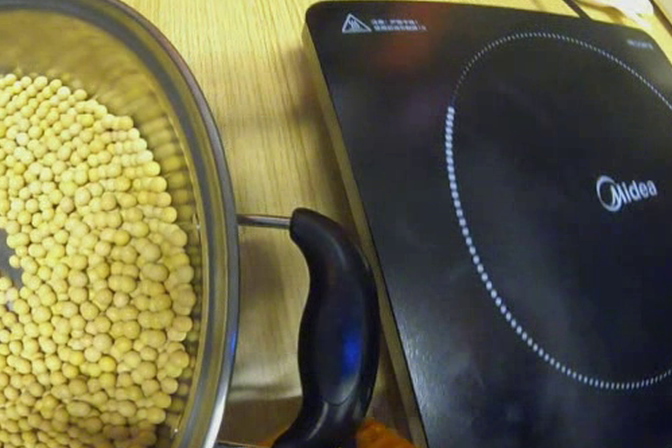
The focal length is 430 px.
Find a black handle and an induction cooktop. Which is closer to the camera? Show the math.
Black handle: pixel (341, 311), depth ≈ 11.4 cm
Induction cooktop: pixel (551, 217), depth ≈ 14.9 cm
Comparison: 11.4 < 14.9
Answer: black handle
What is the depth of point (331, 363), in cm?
11.0
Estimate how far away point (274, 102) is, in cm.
20.2
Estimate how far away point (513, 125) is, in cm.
16.2
